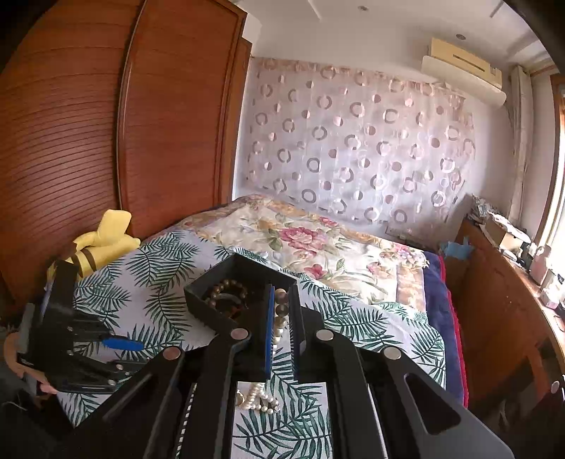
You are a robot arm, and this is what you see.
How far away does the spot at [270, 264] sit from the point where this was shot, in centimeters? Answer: around 90.5 centimeters
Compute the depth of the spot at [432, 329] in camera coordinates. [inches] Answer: around 12.7 inches
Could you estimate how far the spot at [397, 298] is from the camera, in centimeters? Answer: around 83.1 centimeters
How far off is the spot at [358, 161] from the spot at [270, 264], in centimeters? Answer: around 147.0 centimeters
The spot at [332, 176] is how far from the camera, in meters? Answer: around 2.008 meters
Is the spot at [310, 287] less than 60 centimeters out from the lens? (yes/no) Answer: yes
